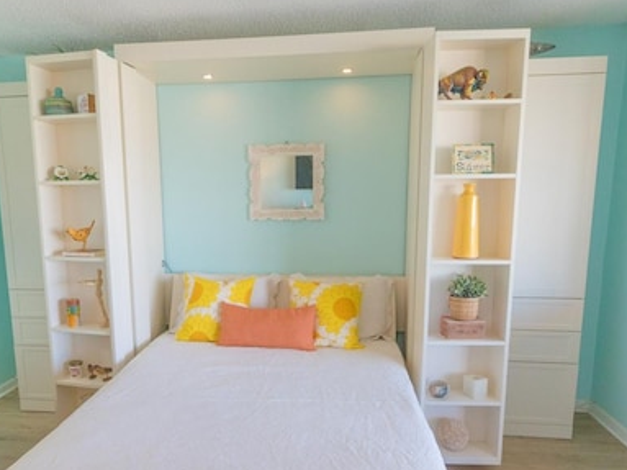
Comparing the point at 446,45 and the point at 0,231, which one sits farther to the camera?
the point at 0,231

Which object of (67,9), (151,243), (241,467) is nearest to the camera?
(241,467)

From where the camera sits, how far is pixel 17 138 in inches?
118

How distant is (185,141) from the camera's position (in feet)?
10.2

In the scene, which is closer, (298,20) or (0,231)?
(298,20)

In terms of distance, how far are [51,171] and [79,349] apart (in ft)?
3.65

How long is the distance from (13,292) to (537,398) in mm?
3449

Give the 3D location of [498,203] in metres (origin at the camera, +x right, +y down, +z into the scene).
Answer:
(1.00, -0.16, 2.74)

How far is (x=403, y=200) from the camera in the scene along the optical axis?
3.11 meters

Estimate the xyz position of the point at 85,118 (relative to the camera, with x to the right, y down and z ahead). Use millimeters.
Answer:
(-1261, -637, 2562)

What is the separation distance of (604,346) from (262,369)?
2249 mm

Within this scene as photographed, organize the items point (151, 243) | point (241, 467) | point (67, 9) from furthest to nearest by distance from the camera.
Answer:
point (151, 243)
point (67, 9)
point (241, 467)

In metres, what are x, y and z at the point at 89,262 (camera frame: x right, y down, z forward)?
(-1.39, 0.17, 2.79)

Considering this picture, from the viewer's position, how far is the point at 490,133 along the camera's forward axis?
8.92 ft

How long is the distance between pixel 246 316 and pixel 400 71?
5.64 feet

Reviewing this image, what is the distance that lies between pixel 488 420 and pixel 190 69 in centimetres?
262

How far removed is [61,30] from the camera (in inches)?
108

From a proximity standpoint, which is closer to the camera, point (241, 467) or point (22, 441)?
point (241, 467)

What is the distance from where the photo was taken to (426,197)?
2.49 meters

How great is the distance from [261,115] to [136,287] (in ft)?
4.40

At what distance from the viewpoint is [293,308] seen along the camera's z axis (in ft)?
8.97

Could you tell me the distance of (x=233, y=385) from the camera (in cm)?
209

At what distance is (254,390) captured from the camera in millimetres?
2042
